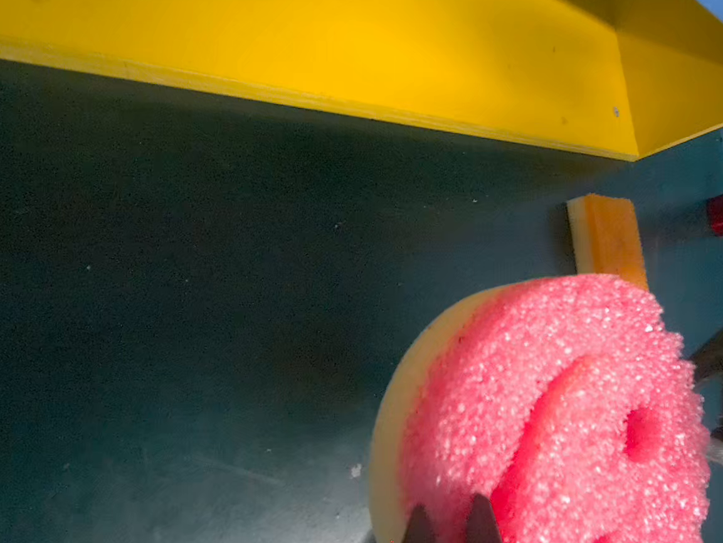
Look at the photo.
quick check: the point at [583, 38] or the point at [32, 143] closer to cam?
(A) the point at [32, 143]
(B) the point at [583, 38]
(A)
How far back from the lens is the point at [165, 413]?
(A) 16.5 cm
(B) 11.5 cm
(A)
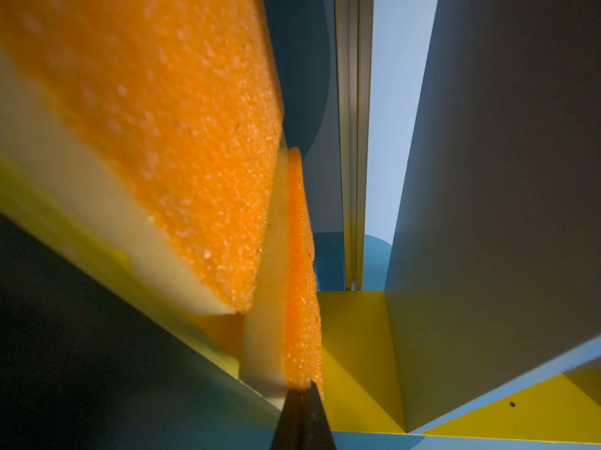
quick check: the point at [382, 297] or the point at [410, 230] closer to cam?
(A) the point at [382, 297]
(B) the point at [410, 230]
(B)
How far back from the lens is the point at [409, 361]?
(A) 18.1 cm
(B) 27.2 cm
(B)
